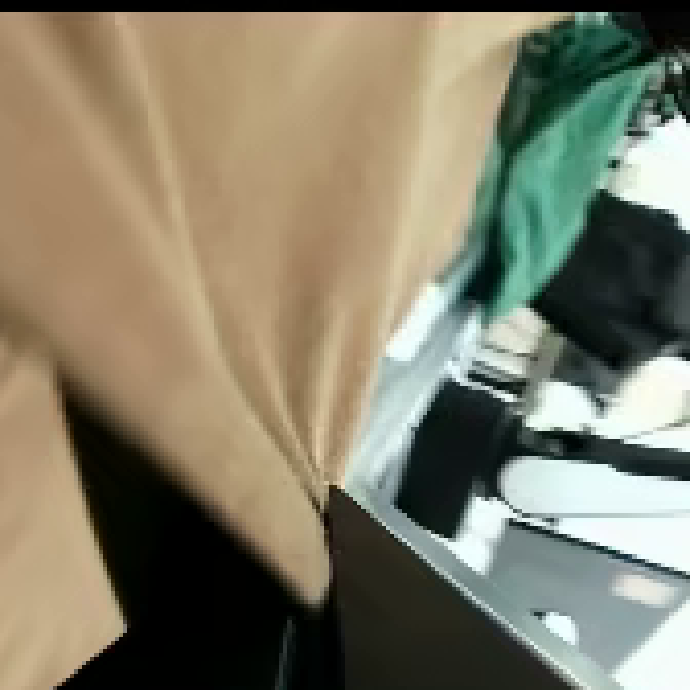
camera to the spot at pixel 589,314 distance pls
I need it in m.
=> Its depth is about 2.164 meters.
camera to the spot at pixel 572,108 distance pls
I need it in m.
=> Its depth is about 0.868 meters.
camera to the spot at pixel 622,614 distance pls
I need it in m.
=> Its depth is about 1.827 meters.
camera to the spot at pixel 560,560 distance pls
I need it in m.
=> Its depth is about 1.767 meters.
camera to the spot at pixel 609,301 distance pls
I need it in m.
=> Its depth is about 2.122 meters.
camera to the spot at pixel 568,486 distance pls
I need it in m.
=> Its depth is about 0.859 meters.
